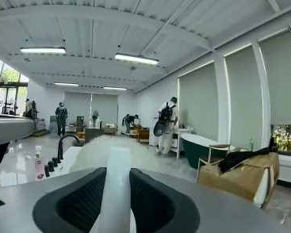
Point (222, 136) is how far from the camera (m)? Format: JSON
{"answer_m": 2.56}
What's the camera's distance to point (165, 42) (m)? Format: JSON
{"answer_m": 2.55}
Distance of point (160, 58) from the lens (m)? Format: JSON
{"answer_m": 3.33}
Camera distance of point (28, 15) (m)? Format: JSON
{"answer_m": 0.91}
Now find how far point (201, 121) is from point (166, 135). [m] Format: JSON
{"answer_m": 1.01}
